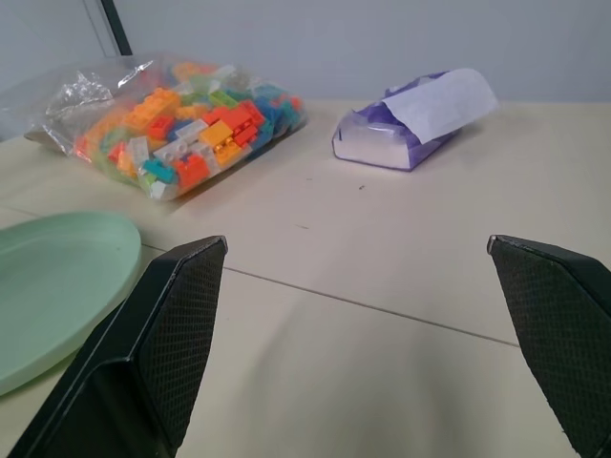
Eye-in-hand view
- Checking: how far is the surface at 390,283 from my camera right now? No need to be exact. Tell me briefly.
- The estimated depth of the surface at 390,283 from the camera is 10 inches.
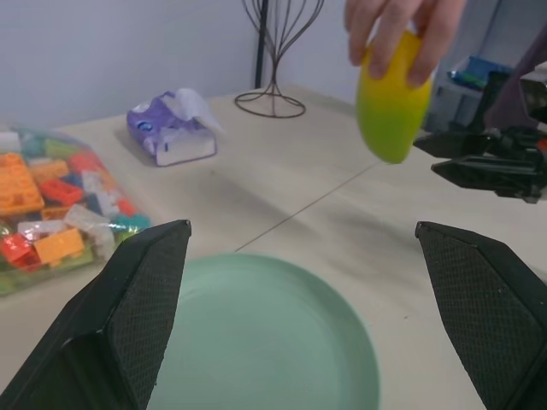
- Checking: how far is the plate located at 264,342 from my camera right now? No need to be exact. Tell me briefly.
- The estimated depth of the plate located at 264,342 from the camera is 10 inches.
